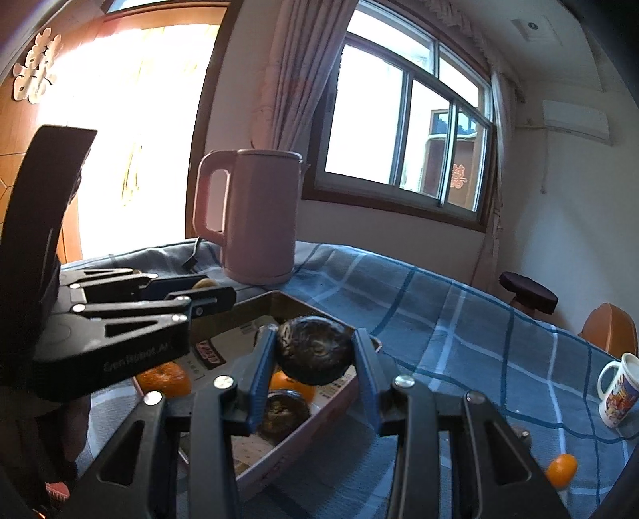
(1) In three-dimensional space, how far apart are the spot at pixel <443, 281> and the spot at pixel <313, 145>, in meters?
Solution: ~0.966 meters
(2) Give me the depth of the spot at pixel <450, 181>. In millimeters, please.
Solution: About 1600 millimeters.
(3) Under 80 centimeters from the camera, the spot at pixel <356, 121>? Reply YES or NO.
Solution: NO.
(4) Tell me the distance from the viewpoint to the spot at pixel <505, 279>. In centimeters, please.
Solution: I'd say 154.7 centimeters.
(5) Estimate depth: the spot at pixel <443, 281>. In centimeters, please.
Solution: I'd estimate 39.1 centimeters.
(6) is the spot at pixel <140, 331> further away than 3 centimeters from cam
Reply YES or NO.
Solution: YES.
